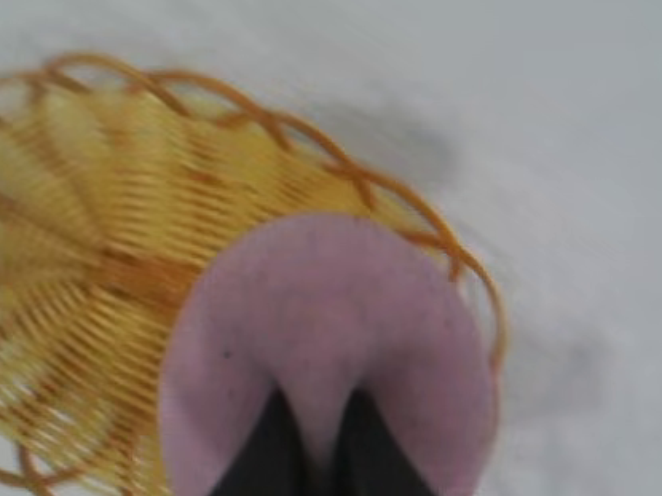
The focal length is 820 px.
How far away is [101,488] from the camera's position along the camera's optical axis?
0.242 metres

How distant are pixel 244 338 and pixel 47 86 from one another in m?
0.147

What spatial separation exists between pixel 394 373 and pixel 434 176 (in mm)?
158

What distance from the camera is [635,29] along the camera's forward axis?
0.275 m

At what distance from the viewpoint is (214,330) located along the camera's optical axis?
5.04 inches

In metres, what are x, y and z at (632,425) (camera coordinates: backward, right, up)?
(-0.275, 0.100, -0.059)

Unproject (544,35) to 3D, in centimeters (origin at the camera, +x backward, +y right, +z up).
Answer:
(-27.5, 7.1, 7.1)

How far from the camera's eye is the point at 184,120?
9.42 inches

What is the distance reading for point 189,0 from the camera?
10.65 inches

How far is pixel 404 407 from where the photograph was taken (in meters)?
0.125

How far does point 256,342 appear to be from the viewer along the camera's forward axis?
4.80 inches

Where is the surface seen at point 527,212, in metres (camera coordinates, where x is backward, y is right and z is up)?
(-0.274, 0.066, 0.012)

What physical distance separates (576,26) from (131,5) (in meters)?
0.148

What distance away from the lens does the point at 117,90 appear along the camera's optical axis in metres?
0.240

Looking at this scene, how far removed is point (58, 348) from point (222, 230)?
0.061 meters

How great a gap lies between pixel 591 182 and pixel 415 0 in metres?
0.084

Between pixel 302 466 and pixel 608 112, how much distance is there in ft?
0.691

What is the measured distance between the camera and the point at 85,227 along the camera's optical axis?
0.251 metres
